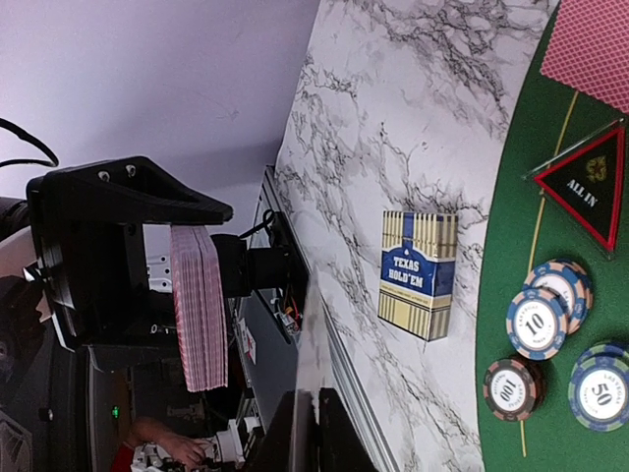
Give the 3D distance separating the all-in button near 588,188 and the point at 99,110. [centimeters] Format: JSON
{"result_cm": 60.9}

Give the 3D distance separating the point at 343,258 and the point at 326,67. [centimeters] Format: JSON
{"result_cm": 24.4}

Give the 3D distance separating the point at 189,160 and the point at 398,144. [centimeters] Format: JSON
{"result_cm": 43.2}

